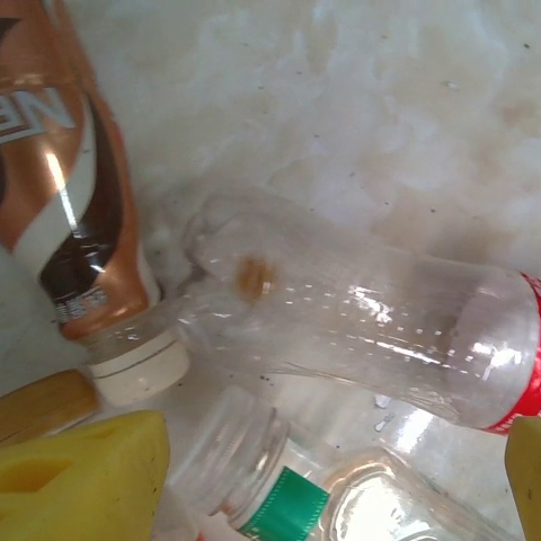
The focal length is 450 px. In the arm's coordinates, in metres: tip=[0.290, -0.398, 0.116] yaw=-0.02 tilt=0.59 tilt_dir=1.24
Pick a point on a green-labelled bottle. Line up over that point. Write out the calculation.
Green-labelled bottle: pixel (285, 496)
Spot straight below the gripper: (289, 377)
Gap right in the image: about -0.005 m
Gap up in the image: about -0.032 m
Image right, in the arm's axes = (cos(yaw), sin(yaw)) = (cos(-0.02), sin(-0.02)) = (1.000, -0.020)
Image up, in the arm's axes = (-sin(yaw), cos(yaw)) = (0.020, 1.000)
Move = gap right * image right + gap up * image up = -0.005 * (1.000, -0.020) + (-0.032) * (0.020, 1.000) = (-0.006, -0.032) m
Target = tip + move = (0.290, -0.398) + (-0.006, -0.032) = (0.284, -0.430) m
Distance to move = sqrt((-0.006)^2 + (-0.032)^2) = 0.033 m
Lined up before the move (within 0.02 m)? 0.033 >= 0.02, so no
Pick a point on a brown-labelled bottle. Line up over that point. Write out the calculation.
Brown-labelled bottle: pixel (60, 203)
Spot straight below the gripper: (289, 377)
Gap right in the image: about -0.076 m
Gap up in the image: about 0.058 m
Image right, in the arm's axes = (cos(yaw), sin(yaw)) = (cos(-0.02), sin(-0.02)) = (1.000, -0.020)
Image up, in the arm's axes = (-sin(yaw), cos(yaw)) = (0.020, 1.000)
Move = gap right * image right + gap up * image up = -0.076 * (1.000, -0.020) + 0.058 * (0.020, 1.000) = (-0.075, 0.060) m
Target = tip + move = (0.290, -0.398) + (-0.075, 0.060) = (0.215, -0.338) m
Distance to move = sqrt((-0.075)^2 + 0.060^2) = 0.096 m
Lined up before the move (within 0.02 m)? 0.096 >= 0.02, so no
